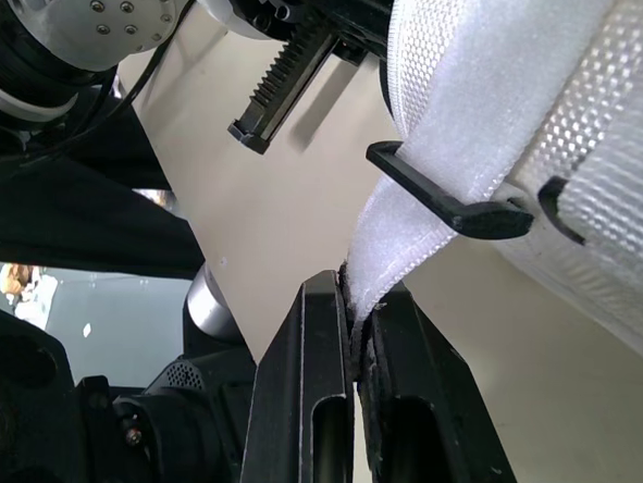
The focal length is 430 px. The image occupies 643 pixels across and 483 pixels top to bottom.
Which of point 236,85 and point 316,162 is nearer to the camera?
point 316,162

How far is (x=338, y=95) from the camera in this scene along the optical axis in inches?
6.38

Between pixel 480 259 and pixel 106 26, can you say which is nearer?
pixel 480 259

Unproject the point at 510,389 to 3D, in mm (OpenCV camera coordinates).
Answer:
(45, 35, 101)

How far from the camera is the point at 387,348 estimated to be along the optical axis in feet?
0.22

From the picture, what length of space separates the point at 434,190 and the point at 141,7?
16.6cm

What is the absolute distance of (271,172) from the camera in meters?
0.18

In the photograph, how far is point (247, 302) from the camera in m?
0.17

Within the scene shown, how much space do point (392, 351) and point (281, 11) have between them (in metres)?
0.11

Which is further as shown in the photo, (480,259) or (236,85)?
(236,85)

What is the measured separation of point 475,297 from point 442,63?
0.06m

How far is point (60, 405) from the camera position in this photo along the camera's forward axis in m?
0.17

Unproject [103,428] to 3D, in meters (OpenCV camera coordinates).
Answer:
(-0.105, 0.090, 0.199)

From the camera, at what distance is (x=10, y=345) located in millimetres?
174

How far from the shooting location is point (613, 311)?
69mm

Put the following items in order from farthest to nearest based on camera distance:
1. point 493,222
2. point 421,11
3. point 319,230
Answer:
point 319,230
point 421,11
point 493,222

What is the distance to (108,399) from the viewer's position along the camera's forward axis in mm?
215

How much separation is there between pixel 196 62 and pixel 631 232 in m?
0.24

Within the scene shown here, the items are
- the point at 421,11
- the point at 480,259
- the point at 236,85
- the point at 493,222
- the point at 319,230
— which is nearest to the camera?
the point at 493,222

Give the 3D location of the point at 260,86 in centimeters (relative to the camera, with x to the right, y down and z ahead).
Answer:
(-2.0, -5.0, 13.7)

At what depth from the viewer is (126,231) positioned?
2.509 feet

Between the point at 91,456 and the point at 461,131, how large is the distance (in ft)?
0.65

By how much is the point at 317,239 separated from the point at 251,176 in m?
0.05
